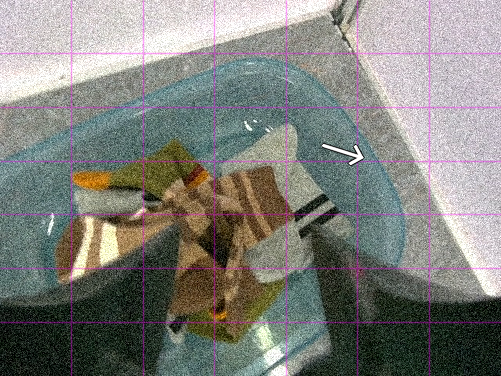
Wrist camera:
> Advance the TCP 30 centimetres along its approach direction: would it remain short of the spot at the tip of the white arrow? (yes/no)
No
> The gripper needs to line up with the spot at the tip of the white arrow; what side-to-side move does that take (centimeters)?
11 centimetres right
